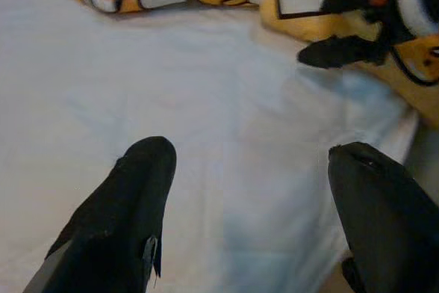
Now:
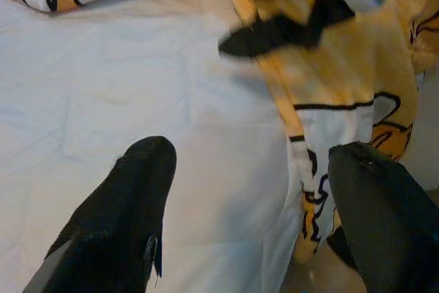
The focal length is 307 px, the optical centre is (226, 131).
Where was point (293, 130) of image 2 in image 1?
hidden
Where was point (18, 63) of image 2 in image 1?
[83, 61]
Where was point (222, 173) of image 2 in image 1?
[265, 182]
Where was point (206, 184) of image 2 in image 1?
[248, 191]
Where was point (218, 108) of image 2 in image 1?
[265, 120]
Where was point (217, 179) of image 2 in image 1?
[259, 187]
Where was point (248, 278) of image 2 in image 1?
[280, 287]
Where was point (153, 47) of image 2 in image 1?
[207, 57]
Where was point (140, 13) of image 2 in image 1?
[197, 25]
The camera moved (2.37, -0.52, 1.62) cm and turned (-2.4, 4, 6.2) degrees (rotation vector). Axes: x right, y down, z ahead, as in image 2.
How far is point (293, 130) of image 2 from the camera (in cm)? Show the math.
Match in image 1: hidden, so can't triangulate
Depth by eye ≈ 30.2 cm
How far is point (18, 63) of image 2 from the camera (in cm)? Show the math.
Match in image 1: (83, 61)
Lens distortion: small
Without the rotation = (83, 61) rotated by (2.4, -4, -6.2) degrees = (47, 62)
Shift in x = 47 − 18 = 29 px
Pixels from centre = 47 − 226 = -179 px
Depth = (focal length × move right − pixels from centre × move ahead) / shift = (307 × 2.37 − (-179) × 1.62) / 29 = (727.59 − (-289.98)) / 29 = 1017.57 / 29 = 35.1 cm
